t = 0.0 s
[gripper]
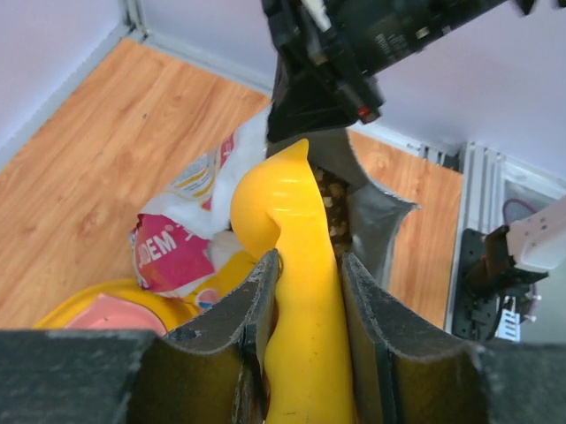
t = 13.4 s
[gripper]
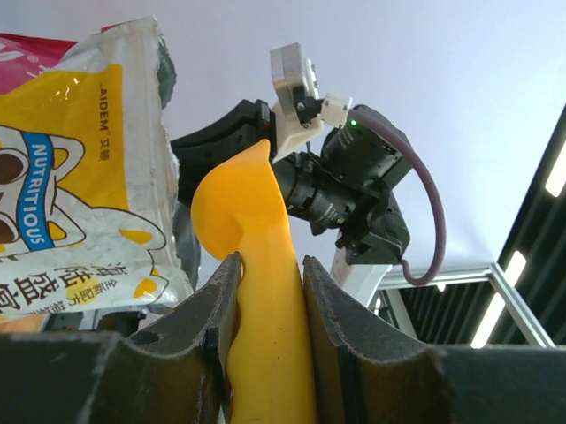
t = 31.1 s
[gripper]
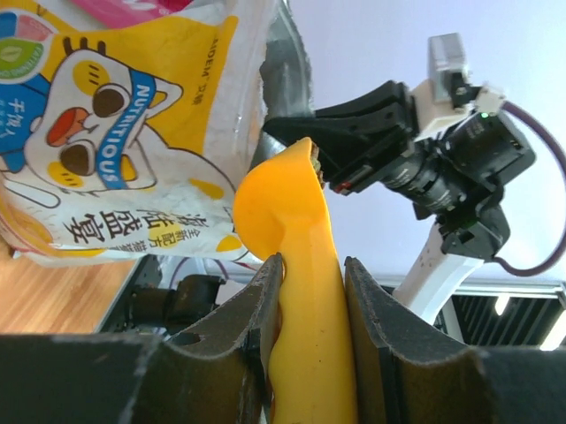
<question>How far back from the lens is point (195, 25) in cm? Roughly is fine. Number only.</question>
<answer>26</answer>
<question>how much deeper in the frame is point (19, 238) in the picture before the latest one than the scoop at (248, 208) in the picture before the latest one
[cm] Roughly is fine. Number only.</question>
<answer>8</answer>
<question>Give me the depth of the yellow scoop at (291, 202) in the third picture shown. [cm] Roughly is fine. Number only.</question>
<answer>17</answer>
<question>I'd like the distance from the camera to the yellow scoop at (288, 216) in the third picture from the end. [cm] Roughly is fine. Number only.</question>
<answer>16</answer>
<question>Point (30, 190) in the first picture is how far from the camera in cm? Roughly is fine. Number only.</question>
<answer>58</answer>
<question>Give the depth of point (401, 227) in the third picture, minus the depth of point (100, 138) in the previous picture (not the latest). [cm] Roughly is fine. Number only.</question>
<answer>62</answer>
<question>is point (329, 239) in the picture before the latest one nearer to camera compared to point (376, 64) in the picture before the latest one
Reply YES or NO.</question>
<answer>NO</answer>
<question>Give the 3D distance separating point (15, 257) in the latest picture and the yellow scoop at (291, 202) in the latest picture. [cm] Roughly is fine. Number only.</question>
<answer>36</answer>
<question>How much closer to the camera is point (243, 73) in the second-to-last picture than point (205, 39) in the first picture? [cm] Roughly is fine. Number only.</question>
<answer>15</answer>
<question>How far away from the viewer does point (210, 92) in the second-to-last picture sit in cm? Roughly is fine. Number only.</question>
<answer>66</answer>
